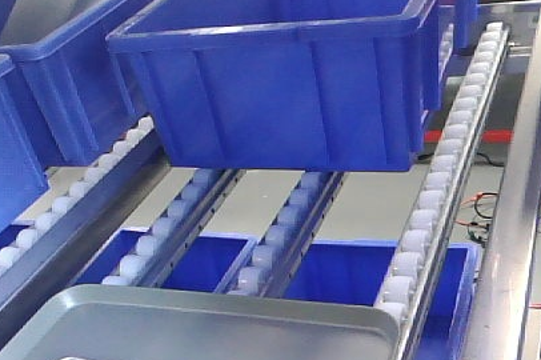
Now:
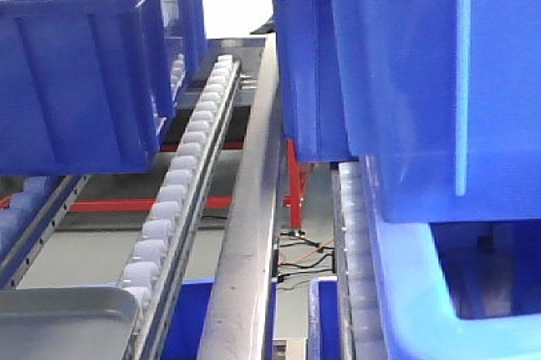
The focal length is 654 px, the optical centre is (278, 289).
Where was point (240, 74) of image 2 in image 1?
[509, 41]
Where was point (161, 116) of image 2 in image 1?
[427, 110]
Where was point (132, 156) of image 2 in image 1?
[397, 158]
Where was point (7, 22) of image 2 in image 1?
[302, 45]
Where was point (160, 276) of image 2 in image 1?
[417, 290]
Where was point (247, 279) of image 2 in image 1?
[501, 319]
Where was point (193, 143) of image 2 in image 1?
[455, 138]
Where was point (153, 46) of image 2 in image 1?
[429, 51]
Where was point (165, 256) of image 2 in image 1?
[422, 268]
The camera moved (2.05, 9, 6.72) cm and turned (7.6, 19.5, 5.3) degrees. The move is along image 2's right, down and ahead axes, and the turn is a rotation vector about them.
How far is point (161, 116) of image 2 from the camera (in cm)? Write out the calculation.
In image 1: (427, 110)
Lens distortion: small
With the camera's turn undone = (427, 110) rotated by (-7.6, -19.5, -5.3) degrees = (188, 201)
Shift in y = 201 − 116 = 85 px
Pixels from centre = 201 − 289 = -88 px
Depth = (focal length × move down − pixels from centre × move ahead) ÷ shift = (654 × 9 − (-88) × 6.72) ÷ 85 = (5886 − (-591.36)) ÷ 85 = 6477.36 ÷ 85 = 76.2 cm
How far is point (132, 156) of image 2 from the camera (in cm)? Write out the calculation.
In image 1: (397, 158)
Lens distortion: small
With the camera's turn undone = (397, 158) rotated by (-7.6, -19.5, -5.3) degrees = (164, 247)
Shift in y = 247 − 156 = 91 px
Pixels from centre = 247 − 289 = -42 px
Depth = (focal length × move down − pixels from centre × move ahead) ÷ shift = (654 × 9 − (-42) × 6.72) ÷ 91 = (5886 − (-282.24)) ÷ 91 = 6168.24 ÷ 91 = 67.8 cm
